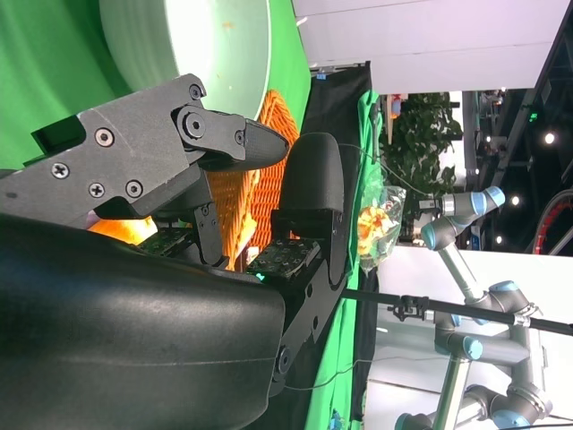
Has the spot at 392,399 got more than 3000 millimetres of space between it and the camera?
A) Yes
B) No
B)
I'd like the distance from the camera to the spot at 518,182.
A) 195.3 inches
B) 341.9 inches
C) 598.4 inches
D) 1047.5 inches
A)
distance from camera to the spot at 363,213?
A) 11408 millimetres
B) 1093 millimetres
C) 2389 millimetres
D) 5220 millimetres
B)
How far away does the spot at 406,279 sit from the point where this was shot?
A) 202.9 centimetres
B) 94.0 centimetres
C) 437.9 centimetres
A)
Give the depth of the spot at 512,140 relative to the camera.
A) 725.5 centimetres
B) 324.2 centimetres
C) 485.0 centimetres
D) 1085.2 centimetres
C)
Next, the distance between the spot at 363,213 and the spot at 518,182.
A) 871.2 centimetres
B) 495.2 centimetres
B)
